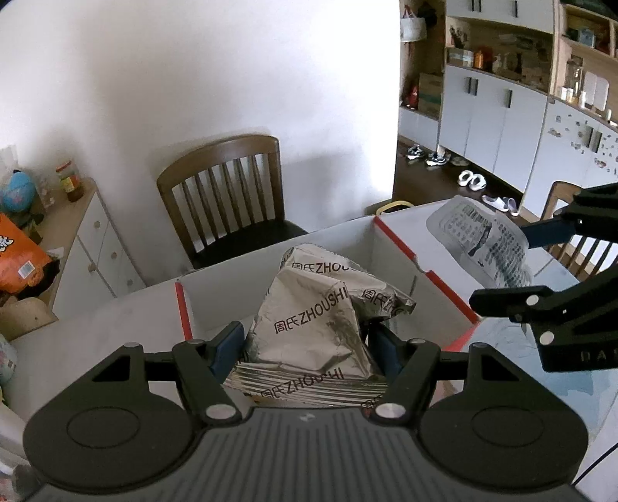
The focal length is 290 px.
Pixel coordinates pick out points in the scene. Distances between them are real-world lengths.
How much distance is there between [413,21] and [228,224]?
269.3 centimetres

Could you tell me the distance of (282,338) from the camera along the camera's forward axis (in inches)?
5.24

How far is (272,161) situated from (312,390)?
990mm

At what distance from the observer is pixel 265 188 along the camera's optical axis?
1.095m

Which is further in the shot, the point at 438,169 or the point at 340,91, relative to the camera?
the point at 438,169

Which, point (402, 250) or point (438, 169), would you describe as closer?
point (402, 250)

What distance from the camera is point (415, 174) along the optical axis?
2.346 meters

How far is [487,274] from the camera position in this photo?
14.4 centimetres

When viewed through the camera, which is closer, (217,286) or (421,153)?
(217,286)

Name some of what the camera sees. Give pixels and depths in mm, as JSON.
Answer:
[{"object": "wooden chair", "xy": [228, 197], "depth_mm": 1053}, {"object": "open red box", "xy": [398, 241], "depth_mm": 358}, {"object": "packet", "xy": [487, 239], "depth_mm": 150}, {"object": "crumpled silver ZHOUSHI snack bag", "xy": [321, 313], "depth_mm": 132}]

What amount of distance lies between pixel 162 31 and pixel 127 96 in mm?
242

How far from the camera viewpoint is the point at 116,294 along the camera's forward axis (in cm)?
78.5

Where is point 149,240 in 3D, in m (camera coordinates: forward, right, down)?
(1.055, -0.643, -0.071)

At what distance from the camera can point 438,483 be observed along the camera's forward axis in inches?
1.41

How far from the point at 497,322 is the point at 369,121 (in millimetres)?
1042

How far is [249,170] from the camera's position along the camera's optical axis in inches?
40.78

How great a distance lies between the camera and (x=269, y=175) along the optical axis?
1068 millimetres

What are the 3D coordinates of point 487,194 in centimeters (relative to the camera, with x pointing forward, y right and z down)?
(201.1, 148.7, -51.9)
